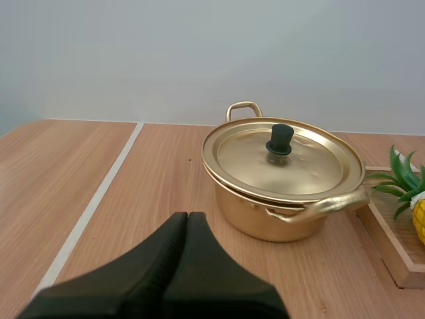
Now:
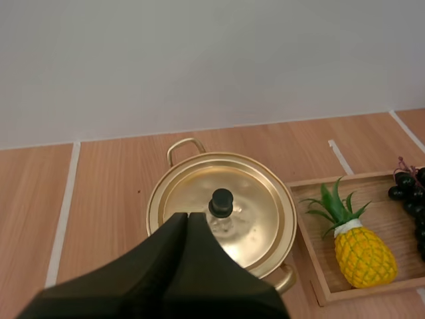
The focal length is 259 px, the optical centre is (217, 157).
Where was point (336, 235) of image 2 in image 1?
[413, 205]
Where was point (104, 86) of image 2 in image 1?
[179, 65]
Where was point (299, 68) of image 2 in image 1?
[358, 69]
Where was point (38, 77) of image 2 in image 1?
[130, 49]
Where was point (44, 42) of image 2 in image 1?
[145, 17]
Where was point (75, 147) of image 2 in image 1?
[138, 125]
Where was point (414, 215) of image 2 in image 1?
out of view
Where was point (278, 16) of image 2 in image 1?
[341, 11]
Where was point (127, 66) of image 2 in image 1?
[203, 47]
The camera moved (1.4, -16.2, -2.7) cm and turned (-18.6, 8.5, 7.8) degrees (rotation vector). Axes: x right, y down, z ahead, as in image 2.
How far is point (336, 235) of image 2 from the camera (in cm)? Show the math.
In image 1: (413, 205)
Lens distortion: small
Without the rotation = (413, 205) rotated by (18.6, -8.5, -7.8) degrees = (358, 97)
Disparity in y = 97 - 235 = -138 px
Pixels from centre = 97 - 157 = -60 px
Depth = (focal length × move down - pixels from centre × move ahead) / disparity = (259 × (-16.2) - (-60) × (-2.7)) / (-138) = (-4195.8 - 162) / (-138) = -4357.8 / (-138) = 31.6 cm
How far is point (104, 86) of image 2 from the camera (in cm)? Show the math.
In image 1: (179, 65)
Lens distortion: small
Without the rotation = (179, 65) rotated by (18.6, -8.5, -7.8) degrees = (104, -42)
Disparity in y = -42 - 86 = -128 px
Pixels from centre = -42 - 157 = -199 px
Depth = (focal length × move down - pixels from centre × move ahead) / disparity = (259 × (-16.2) - (-199) × (-2.7)) / (-128) = (-4195.8 - 537.3) / (-128) = -4733.1 / (-128) = 37.0 cm
